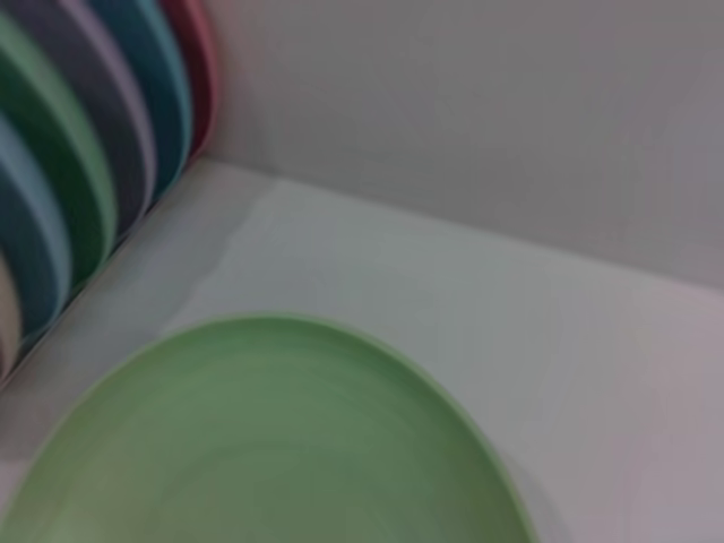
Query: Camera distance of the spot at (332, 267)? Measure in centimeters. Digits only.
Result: 41.8
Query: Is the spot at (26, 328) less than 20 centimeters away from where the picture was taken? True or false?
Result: false
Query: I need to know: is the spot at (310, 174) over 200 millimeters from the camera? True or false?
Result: true
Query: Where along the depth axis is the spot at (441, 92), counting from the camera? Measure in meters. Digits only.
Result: 0.347
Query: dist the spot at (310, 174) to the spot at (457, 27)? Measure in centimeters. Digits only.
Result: 15.3
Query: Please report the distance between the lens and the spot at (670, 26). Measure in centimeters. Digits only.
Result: 28.0
